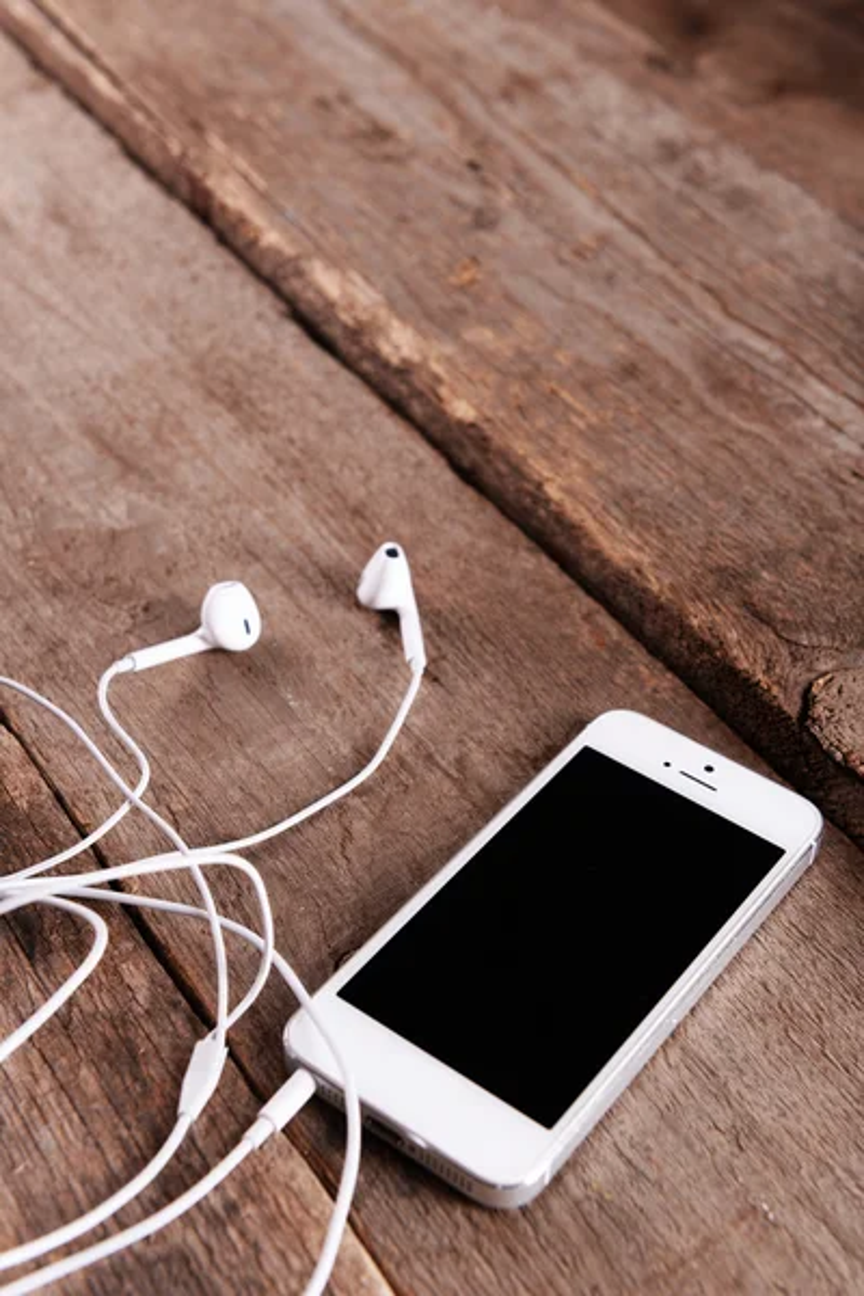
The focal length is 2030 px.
(1) Which one's nearer, the spot at pixel 830,271 or the spot at pixel 523,968? Tell me briefly.
Solution: The spot at pixel 523,968, by the look of it.
(2) farther from camera: the white earbud at 212,631 or the spot at pixel 588,374? Answer in a sentence.
Solution: The spot at pixel 588,374, it's more distant.
(3) Less than 0.2 m between the lens and the white smartphone?
Solution: No.
(4) Need depth of the spot at pixel 513,785 from the camera. Report lengths in metres. Tell me briefly.
Solution: Approximately 0.448 m.
